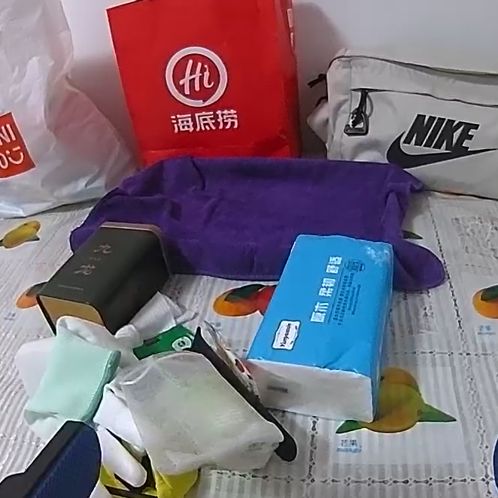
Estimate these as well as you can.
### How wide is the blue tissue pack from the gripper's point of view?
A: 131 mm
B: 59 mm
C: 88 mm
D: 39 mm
C

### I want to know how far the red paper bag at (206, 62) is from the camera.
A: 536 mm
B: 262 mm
A

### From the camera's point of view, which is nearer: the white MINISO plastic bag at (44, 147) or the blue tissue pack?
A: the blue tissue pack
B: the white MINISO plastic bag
A

